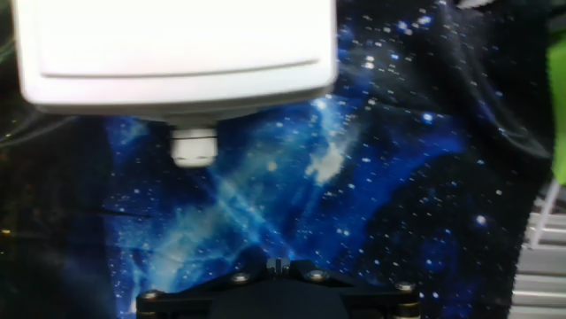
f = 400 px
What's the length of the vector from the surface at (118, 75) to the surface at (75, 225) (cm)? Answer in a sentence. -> The distance from the surface at (118, 75) to the surface at (75, 225) is 26.0 cm.
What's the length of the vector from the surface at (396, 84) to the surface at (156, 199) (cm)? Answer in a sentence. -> The distance from the surface at (396, 84) to the surface at (156, 199) is 28.6 cm.
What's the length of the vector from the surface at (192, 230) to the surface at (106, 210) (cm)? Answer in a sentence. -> The distance from the surface at (192, 230) to the surface at (106, 210) is 8.8 cm.
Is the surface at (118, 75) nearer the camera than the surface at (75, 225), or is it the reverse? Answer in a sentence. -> Between the surface at (75, 225) and the surface at (118, 75), the nearer to the camera turns out to be the surface at (118, 75).
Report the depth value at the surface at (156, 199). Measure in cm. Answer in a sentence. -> In this image, the depth of the surface at (156, 199) is roughly 41.4 cm.
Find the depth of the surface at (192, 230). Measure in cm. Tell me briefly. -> The depth at the surface at (192, 230) is 42.2 cm.
